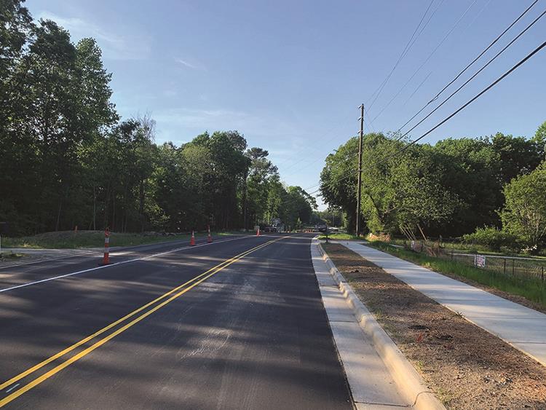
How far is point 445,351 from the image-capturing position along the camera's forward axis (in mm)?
5449

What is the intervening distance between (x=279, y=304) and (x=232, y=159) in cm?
6019

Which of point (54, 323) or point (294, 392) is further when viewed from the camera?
point (54, 323)

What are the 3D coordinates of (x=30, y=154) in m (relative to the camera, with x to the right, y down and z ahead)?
(-19.66, -4.13, 32.41)

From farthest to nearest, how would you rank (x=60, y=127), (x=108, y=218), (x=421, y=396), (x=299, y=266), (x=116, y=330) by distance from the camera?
(x=108, y=218) → (x=60, y=127) → (x=299, y=266) → (x=116, y=330) → (x=421, y=396)

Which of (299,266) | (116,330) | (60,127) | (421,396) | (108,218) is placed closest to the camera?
(421,396)

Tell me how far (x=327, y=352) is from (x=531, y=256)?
32.9 metres

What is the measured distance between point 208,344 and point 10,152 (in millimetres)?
32116

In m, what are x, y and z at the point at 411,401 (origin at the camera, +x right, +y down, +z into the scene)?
(1.46, 2.06, 4.20)

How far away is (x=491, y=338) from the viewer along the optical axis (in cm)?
618

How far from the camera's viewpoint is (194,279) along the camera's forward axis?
11.6 metres

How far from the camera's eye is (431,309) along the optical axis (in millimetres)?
8156

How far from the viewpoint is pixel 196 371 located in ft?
16.0

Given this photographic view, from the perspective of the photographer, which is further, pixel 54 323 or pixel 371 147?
pixel 371 147

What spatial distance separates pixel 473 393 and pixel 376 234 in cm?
4392

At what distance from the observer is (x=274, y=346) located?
600 cm

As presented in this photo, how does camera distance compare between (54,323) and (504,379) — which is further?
(54,323)

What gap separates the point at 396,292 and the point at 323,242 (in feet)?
80.8

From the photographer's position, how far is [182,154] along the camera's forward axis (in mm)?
57750

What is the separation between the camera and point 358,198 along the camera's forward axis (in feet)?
130

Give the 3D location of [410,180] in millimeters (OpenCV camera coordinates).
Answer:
(15026, -2710, 43812)

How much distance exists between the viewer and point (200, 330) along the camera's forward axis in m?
6.56

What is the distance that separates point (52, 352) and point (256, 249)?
60.4 ft
